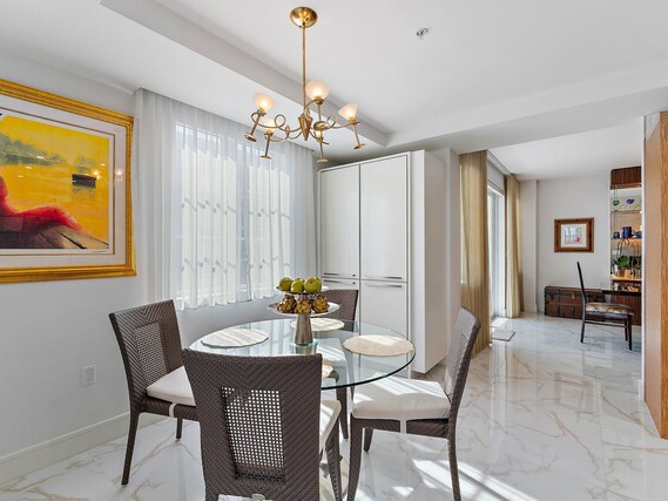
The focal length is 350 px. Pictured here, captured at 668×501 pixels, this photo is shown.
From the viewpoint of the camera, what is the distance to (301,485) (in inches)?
45.7

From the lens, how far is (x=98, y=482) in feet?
6.09

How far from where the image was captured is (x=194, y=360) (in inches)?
44.6

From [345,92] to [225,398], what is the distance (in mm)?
2354

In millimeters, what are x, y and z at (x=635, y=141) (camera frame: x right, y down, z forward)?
(3776, -1368, 4366)

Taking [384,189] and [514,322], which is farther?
[514,322]

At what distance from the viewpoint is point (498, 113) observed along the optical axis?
9.56 feet

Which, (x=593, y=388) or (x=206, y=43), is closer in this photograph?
(x=206, y=43)

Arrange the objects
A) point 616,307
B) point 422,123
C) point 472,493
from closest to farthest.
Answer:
1. point 472,493
2. point 422,123
3. point 616,307

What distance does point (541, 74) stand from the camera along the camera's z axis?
2.44 metres

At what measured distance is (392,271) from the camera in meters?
3.40

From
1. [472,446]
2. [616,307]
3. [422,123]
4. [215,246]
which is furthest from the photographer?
[616,307]

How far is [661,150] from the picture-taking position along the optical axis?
2348mm

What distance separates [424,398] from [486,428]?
109 centimetres

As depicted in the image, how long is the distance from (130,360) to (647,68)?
12.1 feet

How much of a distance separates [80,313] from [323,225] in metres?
2.37

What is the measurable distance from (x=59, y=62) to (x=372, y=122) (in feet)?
7.78

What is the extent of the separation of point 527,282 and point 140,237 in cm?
684

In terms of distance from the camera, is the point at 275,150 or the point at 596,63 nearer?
the point at 596,63

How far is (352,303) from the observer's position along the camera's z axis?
2751 mm

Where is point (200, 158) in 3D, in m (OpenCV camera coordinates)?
(-1.05, -0.72, 2.71)

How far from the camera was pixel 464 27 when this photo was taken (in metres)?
1.93

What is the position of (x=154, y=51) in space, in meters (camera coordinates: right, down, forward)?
(-0.97, -1.08, 1.86)
